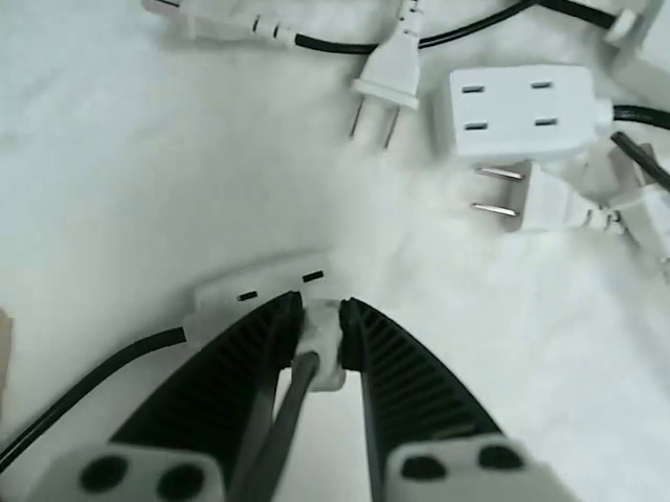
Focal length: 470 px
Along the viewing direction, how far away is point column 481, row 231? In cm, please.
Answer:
16.4 centimetres.
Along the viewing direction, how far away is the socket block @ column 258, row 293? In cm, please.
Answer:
16.5 centimetres.
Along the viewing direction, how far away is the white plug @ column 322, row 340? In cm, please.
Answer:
12.3 centimetres.
